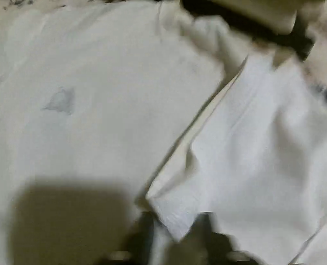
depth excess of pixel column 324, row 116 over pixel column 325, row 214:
1.1 in
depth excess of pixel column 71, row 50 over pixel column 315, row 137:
0.9 in
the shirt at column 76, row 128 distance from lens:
4.6 in
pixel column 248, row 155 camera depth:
4.8 in
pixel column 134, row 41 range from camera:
6.1 in
